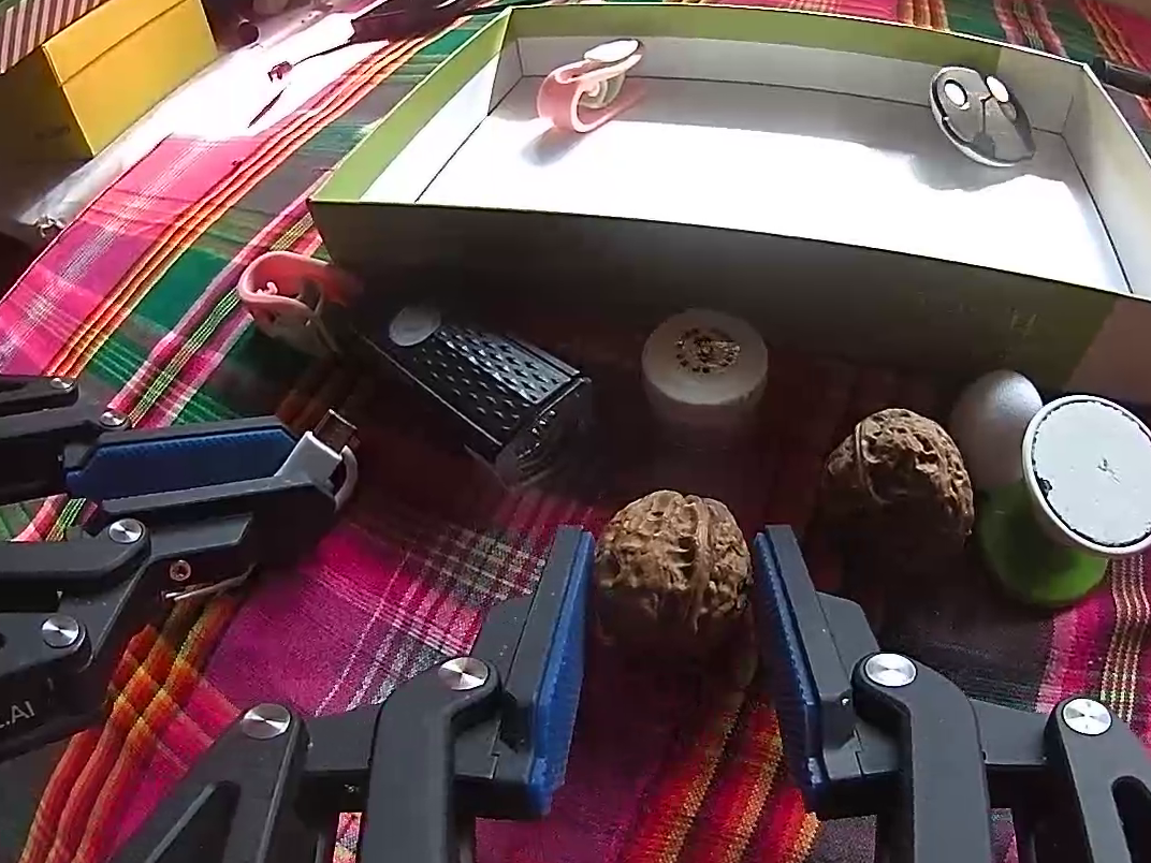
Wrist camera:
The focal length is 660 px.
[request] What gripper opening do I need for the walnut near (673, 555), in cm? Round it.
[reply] 3
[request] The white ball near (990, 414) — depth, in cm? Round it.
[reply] 12
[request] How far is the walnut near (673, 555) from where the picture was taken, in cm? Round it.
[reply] 11
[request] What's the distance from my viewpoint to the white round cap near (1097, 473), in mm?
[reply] 101
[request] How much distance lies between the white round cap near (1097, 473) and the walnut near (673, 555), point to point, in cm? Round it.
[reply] 8
